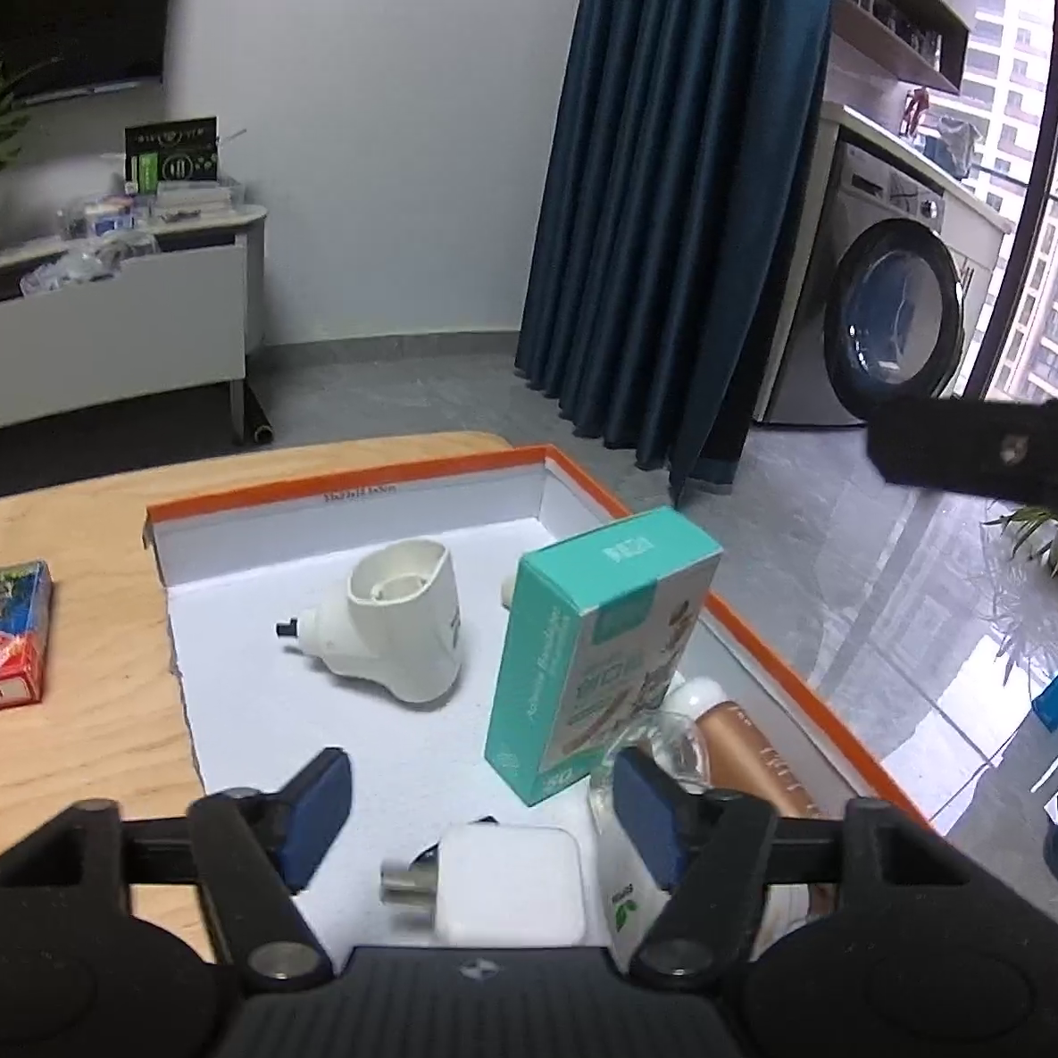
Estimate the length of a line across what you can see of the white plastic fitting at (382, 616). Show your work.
True size ≈ 6.6 cm
Edge pixels: (347, 573), (446, 695)
Size in pixels = √((446 - 347)² + (695 - 573)²) = 157 px
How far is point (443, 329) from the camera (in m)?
1.659
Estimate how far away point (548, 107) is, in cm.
130.4
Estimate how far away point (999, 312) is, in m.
1.806
